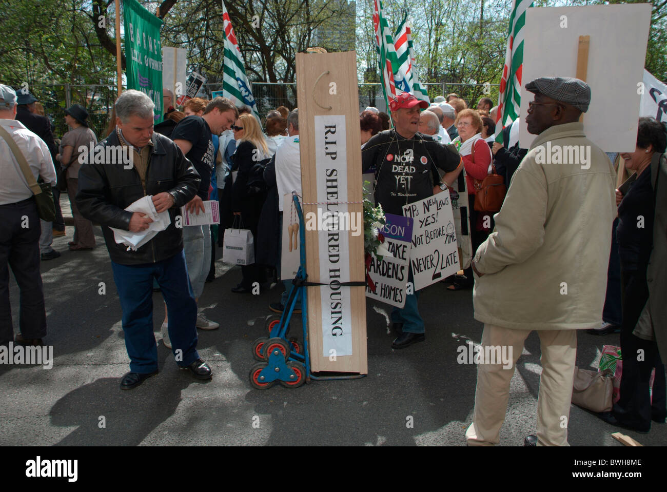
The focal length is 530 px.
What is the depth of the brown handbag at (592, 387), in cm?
339.5
